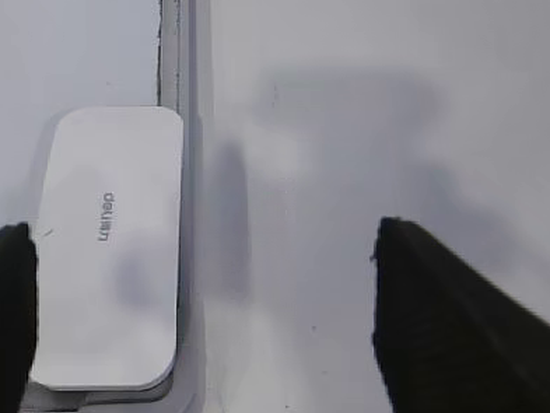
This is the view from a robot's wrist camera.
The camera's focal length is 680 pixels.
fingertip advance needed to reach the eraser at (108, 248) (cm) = 13.7
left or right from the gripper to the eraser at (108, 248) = left
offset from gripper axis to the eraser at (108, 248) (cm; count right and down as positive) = [-3.7, 9.1]
